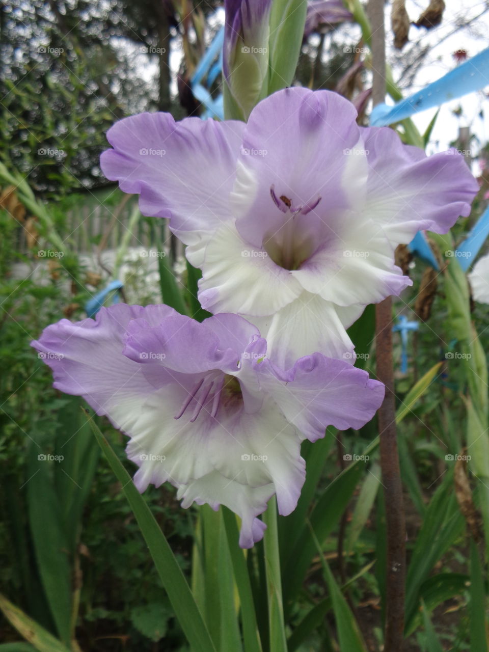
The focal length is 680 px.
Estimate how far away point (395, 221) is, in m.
0.227
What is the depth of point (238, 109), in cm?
25.1
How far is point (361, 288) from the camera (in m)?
0.220
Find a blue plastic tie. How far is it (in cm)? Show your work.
Position in the image: (404, 333)
Edges: (403, 373), (405, 315)
Size in the image = sqrt((405 - 403)^2 + (373 - 315)^2) = 58 px
Real size ≈ 4.8 cm
Depth = focal length * real size / size in the image = 680 * 4.8 / 58 = 56.3 cm
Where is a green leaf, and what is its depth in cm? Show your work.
Position in the image: (49, 541)
Edges: (34, 443), (67, 643)
Size in the image = sqrt((67 - 34)^2 + (643 - 443)^2) = 203 px
Real size ≈ 11.4 cm
Depth = focal length * real size / size in the image = 680 * 11.4 / 203 = 38.2 cm
